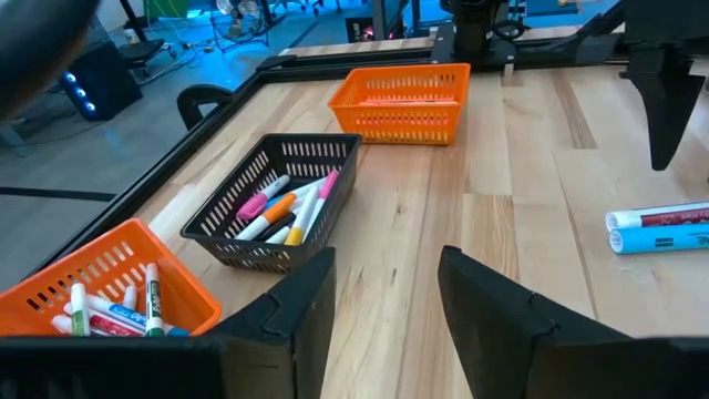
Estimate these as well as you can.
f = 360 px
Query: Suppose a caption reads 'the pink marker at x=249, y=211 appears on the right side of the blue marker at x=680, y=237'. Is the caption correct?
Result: no
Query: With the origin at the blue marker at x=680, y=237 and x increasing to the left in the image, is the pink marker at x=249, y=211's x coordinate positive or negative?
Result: positive
